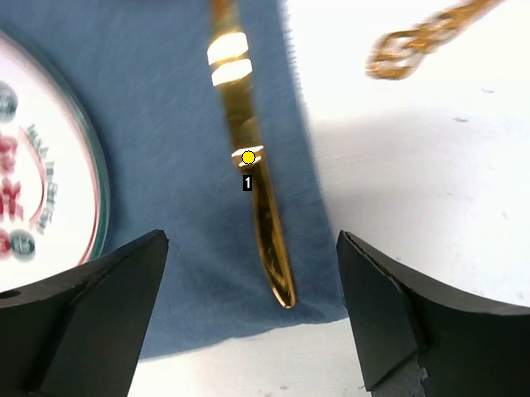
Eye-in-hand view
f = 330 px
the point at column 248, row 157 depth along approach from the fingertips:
7 centimeters
